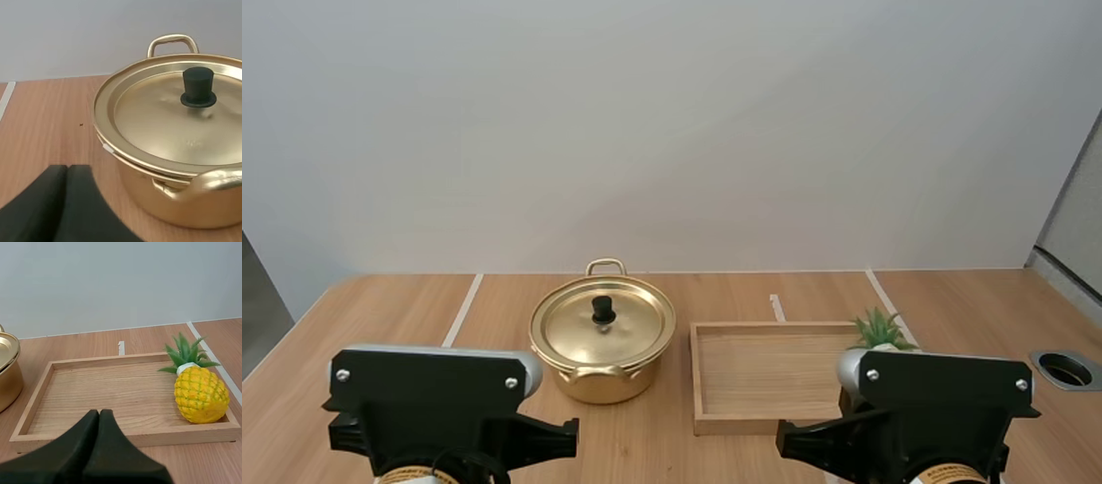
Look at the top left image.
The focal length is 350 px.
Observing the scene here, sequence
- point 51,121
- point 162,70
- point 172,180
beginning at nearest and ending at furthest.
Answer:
point 172,180 < point 162,70 < point 51,121

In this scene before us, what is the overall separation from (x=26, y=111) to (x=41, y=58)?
0.088 metres

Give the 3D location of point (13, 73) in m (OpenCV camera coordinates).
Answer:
(-0.152, -0.067, 0.486)

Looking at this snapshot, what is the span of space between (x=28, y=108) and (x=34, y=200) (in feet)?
1.164

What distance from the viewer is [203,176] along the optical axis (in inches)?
7.98

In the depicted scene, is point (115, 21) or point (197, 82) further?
point (115, 21)

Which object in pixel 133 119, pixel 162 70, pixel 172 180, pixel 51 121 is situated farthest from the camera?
pixel 51 121

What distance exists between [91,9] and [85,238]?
1.300ft

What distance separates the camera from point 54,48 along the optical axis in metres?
0.463

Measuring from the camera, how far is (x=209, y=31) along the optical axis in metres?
0.456

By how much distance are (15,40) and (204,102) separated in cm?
29.1

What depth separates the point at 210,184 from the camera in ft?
0.649

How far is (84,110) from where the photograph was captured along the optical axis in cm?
41.9

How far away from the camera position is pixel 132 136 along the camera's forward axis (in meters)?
0.261

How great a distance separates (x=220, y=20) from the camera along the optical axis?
0.446 m

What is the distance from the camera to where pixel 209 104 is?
0.268 metres

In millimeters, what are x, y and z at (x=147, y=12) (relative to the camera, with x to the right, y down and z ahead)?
(33, -139, 436)

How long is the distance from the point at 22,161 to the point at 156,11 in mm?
245

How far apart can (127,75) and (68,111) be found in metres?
0.121

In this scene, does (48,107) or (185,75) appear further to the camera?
(48,107)

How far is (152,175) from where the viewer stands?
9.16 inches

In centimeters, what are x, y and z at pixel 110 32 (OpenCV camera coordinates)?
(-1.4, -11.6, 45.1)

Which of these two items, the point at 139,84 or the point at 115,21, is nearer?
the point at 139,84
